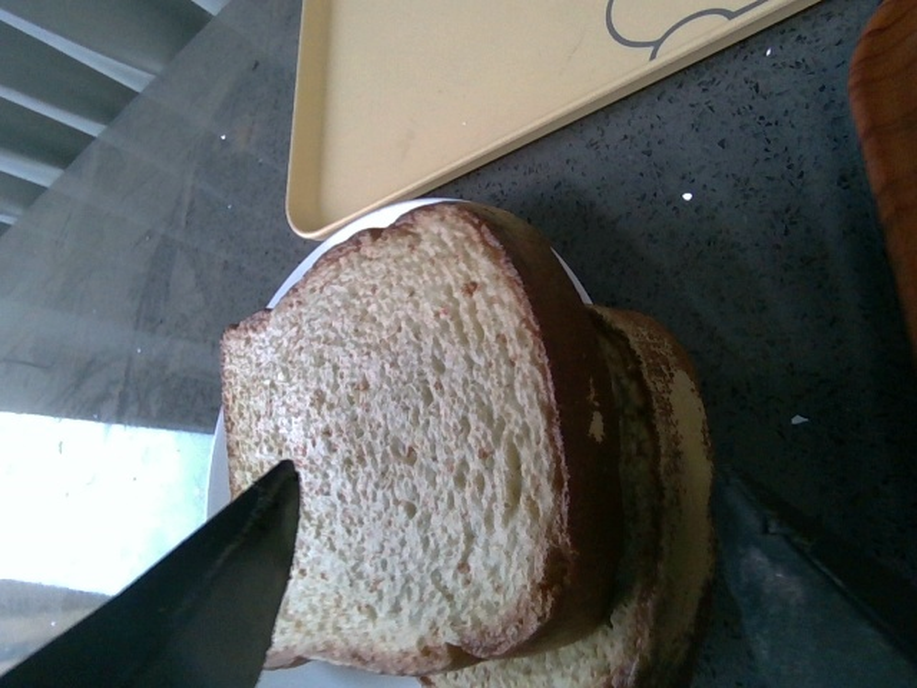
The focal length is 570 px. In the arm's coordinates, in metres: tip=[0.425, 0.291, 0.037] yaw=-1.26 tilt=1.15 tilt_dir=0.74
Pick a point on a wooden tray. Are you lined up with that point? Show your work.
Wooden tray: pixel (419, 89)
Spot straight below the gripper: (508, 480)
Offset right in the image ≈ -0.083 m
Offset up in the image ≈ 0.209 m
Image right, in the arm's axes = (cos(yaw), sin(yaw)) = (cos(-1.26), sin(-1.26)) = (0.306, -0.952)
Image up, in the arm's axes = (-sin(yaw), cos(yaw)) = (0.952, 0.306)
Move = offset right × image right + offset up × image up = -0.083 × (0.306, -0.952) + 0.209 × (0.952, 0.306) = (0.174, 0.143) m
Target = tip + move = (0.425, 0.291) + (0.174, 0.143) = (0.599, 0.434) m
Length of the move = √(0.174² + 0.143²) = 0.225 m
Lined up (within 0.02 m)? 0.225 ≥ 0.02, so no
